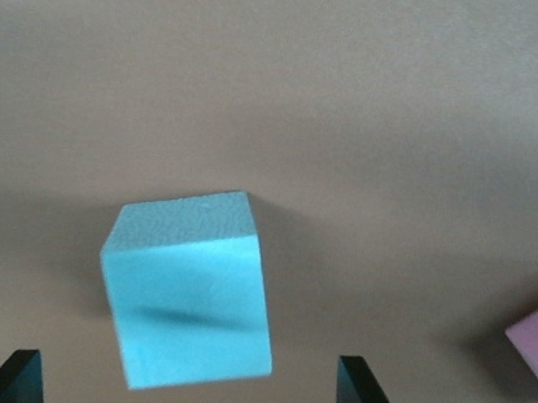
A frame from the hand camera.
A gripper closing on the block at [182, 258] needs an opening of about 6 cm.
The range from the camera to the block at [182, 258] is 18 cm.
